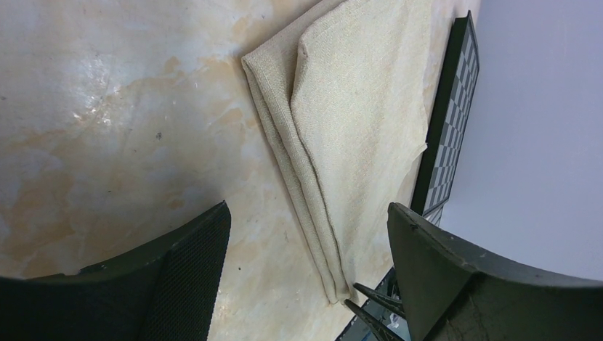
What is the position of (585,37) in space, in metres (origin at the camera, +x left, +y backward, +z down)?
(-0.554, -0.595, -0.261)

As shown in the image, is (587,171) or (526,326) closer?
(526,326)

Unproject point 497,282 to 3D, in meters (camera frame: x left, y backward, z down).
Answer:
(-0.039, -0.061, 0.022)

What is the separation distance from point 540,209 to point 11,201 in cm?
85.4

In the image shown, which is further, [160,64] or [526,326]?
[160,64]

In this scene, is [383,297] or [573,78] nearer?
[383,297]

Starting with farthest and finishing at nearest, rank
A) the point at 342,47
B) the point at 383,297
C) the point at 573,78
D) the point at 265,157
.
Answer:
1. the point at 573,78
2. the point at 383,297
3. the point at 342,47
4. the point at 265,157

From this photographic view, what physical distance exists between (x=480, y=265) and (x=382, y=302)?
18.9 centimetres

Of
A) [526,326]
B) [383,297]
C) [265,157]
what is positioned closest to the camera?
[526,326]

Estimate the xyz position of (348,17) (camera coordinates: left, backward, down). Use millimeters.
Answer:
(-29, -195, -96)

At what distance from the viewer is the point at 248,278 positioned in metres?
0.18

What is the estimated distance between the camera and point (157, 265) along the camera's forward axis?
80mm

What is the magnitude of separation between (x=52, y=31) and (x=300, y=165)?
125 millimetres

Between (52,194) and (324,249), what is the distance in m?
0.19

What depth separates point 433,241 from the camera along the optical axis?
96mm

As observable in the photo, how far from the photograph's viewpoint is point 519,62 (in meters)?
0.66

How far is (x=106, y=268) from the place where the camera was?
76mm

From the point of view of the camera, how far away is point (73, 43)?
0.09m

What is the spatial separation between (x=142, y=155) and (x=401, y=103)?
0.877 feet

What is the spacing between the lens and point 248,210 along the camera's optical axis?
16.9cm

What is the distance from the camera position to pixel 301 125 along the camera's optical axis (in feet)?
0.58

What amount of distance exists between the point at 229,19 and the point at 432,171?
1.373ft

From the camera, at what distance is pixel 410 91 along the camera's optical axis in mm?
329
